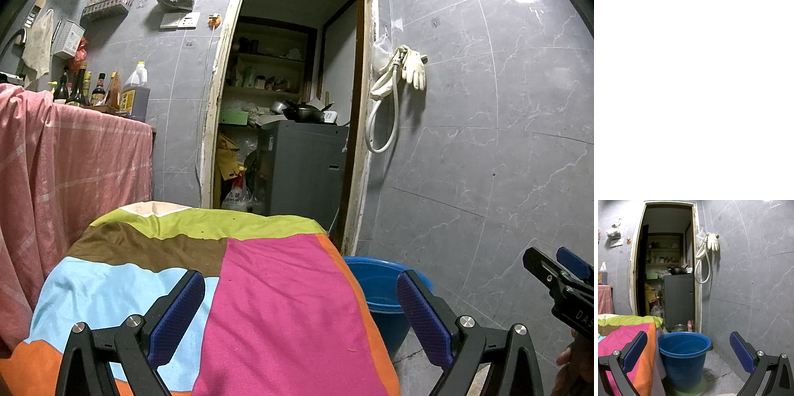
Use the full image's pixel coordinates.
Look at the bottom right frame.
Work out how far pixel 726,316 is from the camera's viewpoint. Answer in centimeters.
80.3
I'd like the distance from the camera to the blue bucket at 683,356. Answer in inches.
12.5
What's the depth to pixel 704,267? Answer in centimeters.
104.7
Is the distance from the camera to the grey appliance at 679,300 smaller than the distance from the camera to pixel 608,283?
Nope.
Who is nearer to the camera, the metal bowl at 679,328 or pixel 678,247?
metal bowl at 679,328
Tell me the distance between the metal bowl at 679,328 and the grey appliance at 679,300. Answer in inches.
15.6
